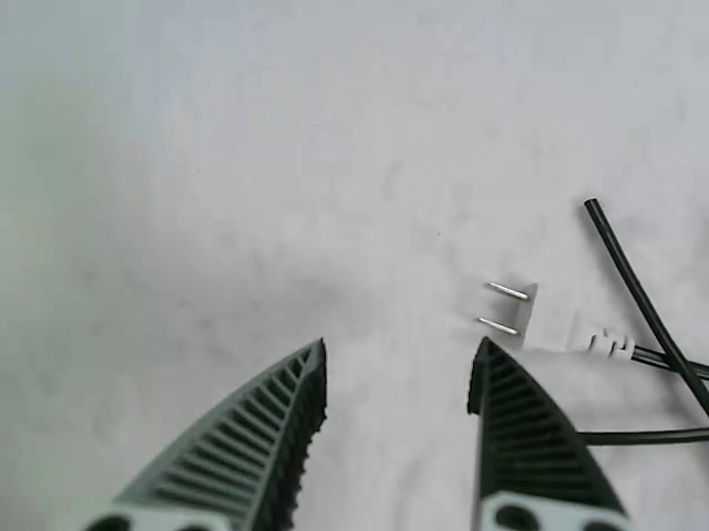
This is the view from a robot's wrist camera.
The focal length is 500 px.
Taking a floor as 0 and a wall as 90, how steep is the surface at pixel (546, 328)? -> 11°
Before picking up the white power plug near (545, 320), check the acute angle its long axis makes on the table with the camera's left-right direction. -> 19°
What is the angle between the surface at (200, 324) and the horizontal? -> 0°
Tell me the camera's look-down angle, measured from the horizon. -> 80°
